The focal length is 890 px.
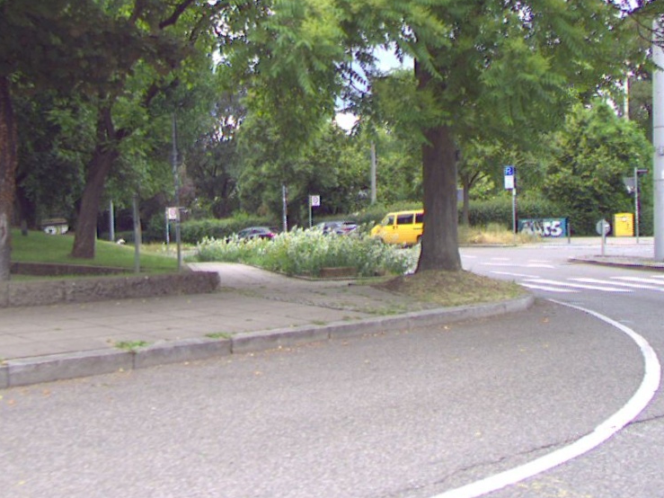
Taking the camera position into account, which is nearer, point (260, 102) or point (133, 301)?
point (133, 301)

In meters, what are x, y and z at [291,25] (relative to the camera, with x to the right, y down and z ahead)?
(-0.38, -2.01, 8.28)

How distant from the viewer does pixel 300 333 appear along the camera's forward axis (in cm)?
872

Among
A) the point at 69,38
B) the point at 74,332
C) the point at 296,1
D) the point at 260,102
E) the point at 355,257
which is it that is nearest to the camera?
the point at 74,332

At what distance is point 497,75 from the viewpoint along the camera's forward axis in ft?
33.3

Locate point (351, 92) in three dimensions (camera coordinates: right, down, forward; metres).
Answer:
(0.22, -1.82, 10.88)

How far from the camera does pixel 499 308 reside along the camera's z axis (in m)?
11.6

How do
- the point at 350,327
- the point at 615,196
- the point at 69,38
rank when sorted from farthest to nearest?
the point at 615,196 > the point at 69,38 > the point at 350,327

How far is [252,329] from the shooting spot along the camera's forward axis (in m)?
8.35

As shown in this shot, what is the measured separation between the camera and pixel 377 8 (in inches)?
375

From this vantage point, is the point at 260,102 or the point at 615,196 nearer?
the point at 260,102

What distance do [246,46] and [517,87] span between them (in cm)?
316

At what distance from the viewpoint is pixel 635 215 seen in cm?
5434

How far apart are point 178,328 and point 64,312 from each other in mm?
1426

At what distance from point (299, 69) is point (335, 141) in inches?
1863

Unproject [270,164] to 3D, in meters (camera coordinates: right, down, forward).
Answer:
(-3.92, -5.09, 55.31)

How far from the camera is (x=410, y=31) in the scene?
10.2 m

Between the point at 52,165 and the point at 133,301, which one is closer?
the point at 133,301

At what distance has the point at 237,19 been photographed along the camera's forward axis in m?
9.56

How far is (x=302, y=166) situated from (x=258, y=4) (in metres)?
49.1

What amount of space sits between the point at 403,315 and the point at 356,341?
1330 mm

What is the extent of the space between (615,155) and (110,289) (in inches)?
1868

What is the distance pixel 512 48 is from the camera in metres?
10.4
